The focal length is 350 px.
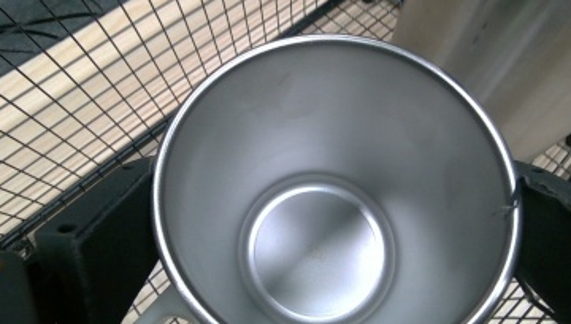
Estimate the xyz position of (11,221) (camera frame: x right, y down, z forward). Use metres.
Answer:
(-0.164, 0.035, 0.211)

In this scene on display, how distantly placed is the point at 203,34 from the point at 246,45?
1.40 inches

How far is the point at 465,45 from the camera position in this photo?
110 millimetres

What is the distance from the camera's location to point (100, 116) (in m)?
0.215

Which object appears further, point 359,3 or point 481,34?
point 359,3

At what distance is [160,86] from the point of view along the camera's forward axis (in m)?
0.246

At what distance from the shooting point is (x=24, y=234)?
20.6cm

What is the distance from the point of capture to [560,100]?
0.109 meters

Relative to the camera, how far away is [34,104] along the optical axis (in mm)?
243

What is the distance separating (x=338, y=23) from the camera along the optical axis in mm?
264

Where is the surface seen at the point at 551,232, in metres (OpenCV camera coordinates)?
(0.055, 0.015, 0.069)

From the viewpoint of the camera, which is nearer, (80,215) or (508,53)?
(80,215)

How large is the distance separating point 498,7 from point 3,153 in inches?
11.07

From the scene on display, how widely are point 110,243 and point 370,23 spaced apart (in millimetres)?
253

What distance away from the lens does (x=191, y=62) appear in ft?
0.832

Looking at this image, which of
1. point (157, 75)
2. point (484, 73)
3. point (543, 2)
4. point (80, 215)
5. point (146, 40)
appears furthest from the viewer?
point (146, 40)

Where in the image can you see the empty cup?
(321, 226)

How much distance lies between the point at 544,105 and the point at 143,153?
0.212 m
